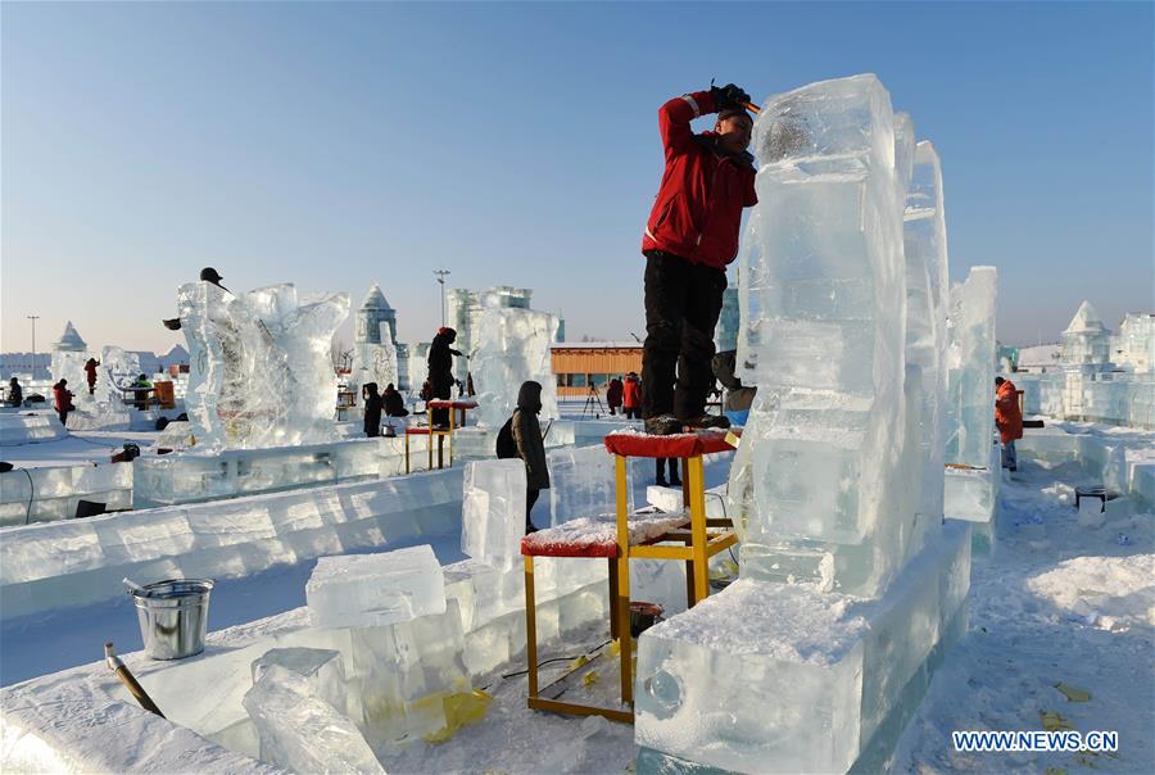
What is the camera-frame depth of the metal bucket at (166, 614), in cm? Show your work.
Edges: (129, 590), (212, 589)
Real size parallel to the image plane ≈ 29.6 cm
Size in pixels = sqrt((212 - 129)^2 + (590 - 589)^2) = 83 px
Focal length ≈ 800 px
Depth = focal length * real size / size in pixels = 800 * 29.6 / 83 = 285.3 cm
